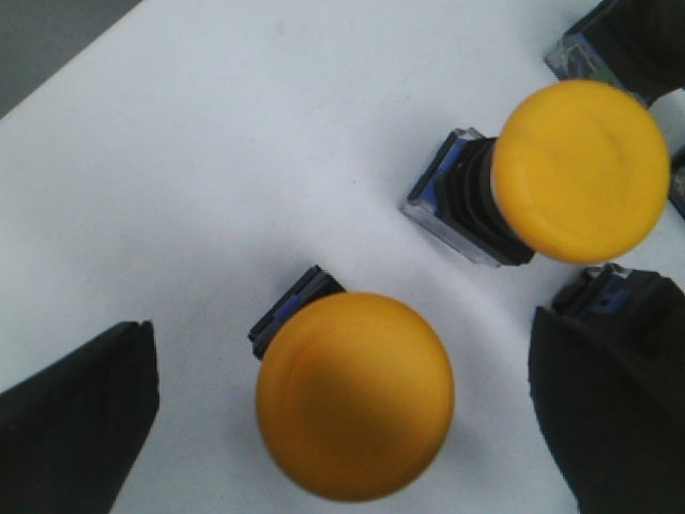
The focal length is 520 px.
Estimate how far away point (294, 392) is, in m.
0.097
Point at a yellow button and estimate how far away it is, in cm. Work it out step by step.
Location: (355, 384)
Endpoints: (257, 396), (454, 396)
Span in the image = 454 − 257 = 197 px
True span ≈ 3.8 cm
Distance from the camera = focal length × true span ÷ span in the image = 520 × 3.8 ÷ 197 = 10.0 cm
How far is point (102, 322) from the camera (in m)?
0.163
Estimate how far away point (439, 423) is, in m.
0.100
